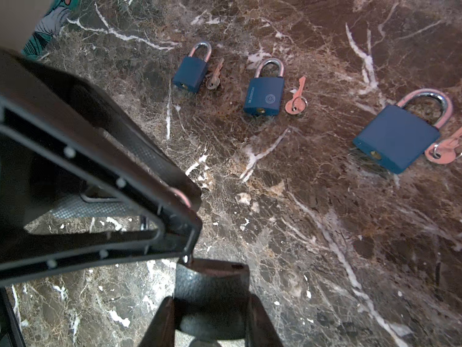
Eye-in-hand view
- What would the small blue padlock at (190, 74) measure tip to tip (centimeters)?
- 7.0 centimeters.
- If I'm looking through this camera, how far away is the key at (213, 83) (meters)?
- 0.257 meters.
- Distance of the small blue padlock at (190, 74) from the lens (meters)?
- 0.259 meters.
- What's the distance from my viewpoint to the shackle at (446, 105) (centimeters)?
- 17.1 centimeters.
